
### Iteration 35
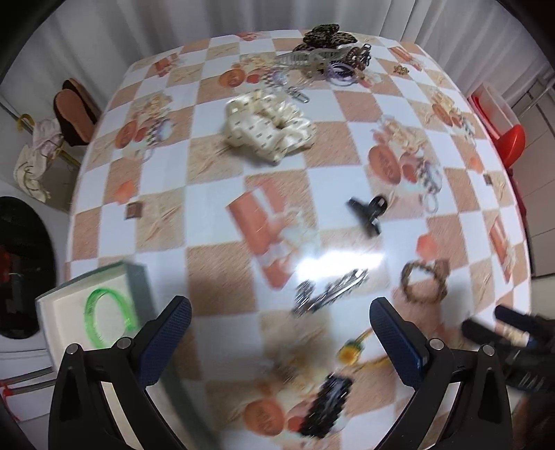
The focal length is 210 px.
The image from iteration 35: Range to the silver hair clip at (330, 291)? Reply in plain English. It's roughly 18.6 centimeters from the lens.

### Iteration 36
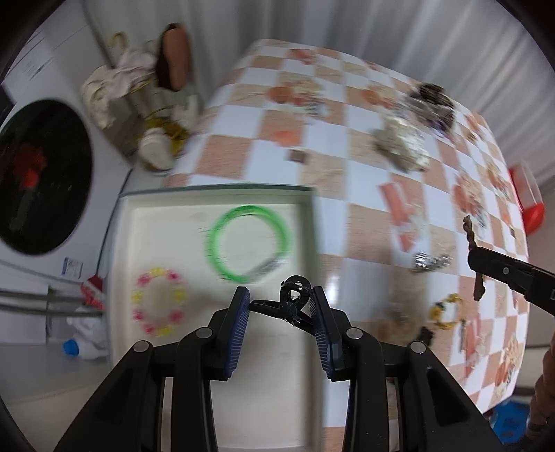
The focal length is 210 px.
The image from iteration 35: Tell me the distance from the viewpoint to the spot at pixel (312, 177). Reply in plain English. Depth: 21.1 centimeters.

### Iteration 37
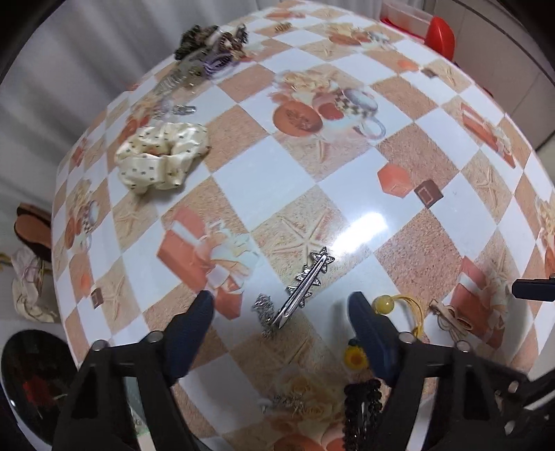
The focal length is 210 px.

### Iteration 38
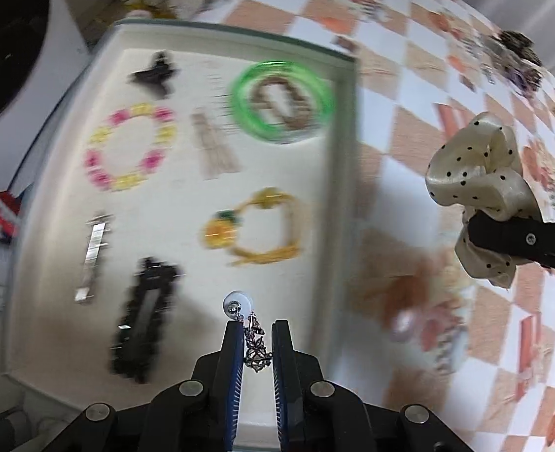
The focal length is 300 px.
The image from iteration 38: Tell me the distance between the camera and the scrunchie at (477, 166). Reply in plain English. Around 12.3 centimeters.
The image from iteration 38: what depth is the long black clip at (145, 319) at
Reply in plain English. 17.1 centimeters or so.
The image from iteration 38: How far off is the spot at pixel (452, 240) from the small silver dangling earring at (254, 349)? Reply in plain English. About 20.8 centimeters, straight-line.
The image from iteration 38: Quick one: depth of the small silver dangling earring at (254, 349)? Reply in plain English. Roughly 12.6 centimeters from the viewpoint.
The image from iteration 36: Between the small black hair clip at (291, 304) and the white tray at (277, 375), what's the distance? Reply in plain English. The distance is about 12.0 centimeters.
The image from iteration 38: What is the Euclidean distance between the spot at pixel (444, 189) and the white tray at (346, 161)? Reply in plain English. Around 8.5 centimeters.
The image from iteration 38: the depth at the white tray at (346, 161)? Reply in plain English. Estimated at 20.7 centimeters.
